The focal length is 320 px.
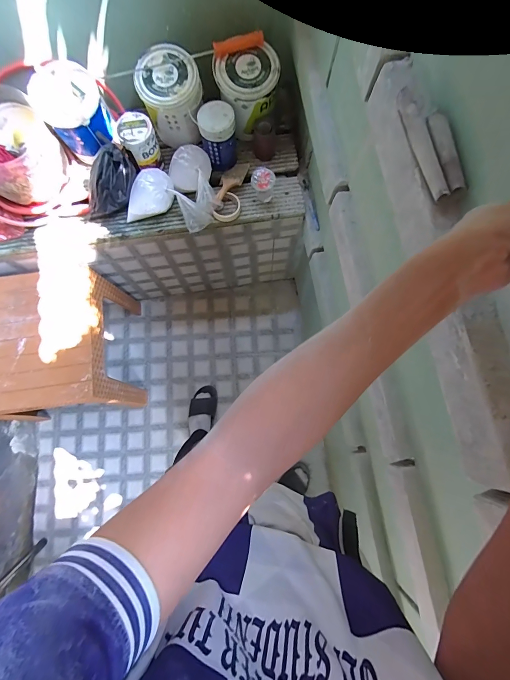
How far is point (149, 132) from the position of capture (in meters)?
0.909

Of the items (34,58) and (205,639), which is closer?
(205,639)

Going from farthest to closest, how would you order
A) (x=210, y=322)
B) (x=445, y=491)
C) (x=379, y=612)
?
(x=210, y=322)
(x=445, y=491)
(x=379, y=612)

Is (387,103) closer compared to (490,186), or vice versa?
(490,186)

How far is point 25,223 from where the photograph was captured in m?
1.006

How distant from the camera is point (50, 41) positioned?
84.9 centimetres

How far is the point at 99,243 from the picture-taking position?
3.377 ft

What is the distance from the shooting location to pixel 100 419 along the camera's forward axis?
141.6 cm

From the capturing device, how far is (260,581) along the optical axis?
333 millimetres

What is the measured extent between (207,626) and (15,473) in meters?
1.423

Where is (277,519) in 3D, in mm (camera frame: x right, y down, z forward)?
(30, 235, 415)

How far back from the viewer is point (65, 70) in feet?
2.778

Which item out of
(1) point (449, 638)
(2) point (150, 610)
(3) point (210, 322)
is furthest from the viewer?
(3) point (210, 322)

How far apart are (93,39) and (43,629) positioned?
1.235 m

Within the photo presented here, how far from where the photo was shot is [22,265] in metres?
1.079

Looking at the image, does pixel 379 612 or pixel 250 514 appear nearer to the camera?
pixel 379 612

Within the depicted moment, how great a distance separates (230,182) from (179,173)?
0.157 meters

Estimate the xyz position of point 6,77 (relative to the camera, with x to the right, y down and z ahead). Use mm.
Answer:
(-680, -719, 867)

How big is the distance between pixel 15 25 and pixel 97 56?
0.214 m

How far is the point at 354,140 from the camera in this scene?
27.28 inches

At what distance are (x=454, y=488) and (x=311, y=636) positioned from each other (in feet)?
1.293

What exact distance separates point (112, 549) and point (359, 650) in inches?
9.69

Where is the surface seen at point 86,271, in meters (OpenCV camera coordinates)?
(-0.578, -0.235, 1.089)
